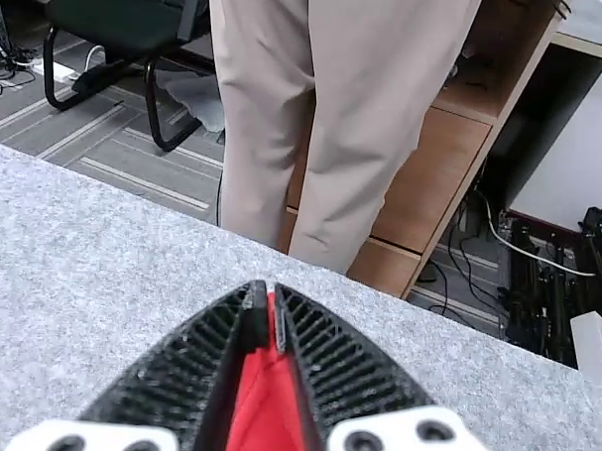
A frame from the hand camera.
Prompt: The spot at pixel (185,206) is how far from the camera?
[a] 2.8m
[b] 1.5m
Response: [b]

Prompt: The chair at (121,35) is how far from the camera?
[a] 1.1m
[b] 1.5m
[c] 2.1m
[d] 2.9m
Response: [b]

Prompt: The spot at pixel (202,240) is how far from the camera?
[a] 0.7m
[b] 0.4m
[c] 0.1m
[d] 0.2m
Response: [b]

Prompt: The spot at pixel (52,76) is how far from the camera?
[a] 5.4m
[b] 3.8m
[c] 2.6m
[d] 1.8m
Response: [d]

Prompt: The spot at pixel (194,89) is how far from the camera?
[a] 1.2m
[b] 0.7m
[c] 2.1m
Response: [c]

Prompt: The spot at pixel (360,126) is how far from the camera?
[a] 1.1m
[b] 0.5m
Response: [b]

